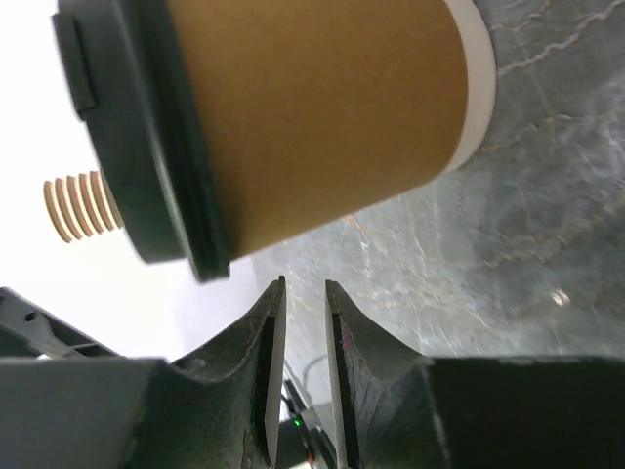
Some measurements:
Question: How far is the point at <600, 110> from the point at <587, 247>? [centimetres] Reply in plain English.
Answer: Around 3.3 centimeters.

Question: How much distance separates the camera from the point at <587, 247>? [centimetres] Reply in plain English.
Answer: The point at <587, 247> sits about 9.5 centimeters away.

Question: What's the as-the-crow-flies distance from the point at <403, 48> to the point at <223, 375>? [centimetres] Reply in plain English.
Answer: Roughly 8.4 centimeters in a straight line.

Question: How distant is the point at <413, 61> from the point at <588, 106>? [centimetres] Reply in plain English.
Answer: The distance is about 4.1 centimeters.

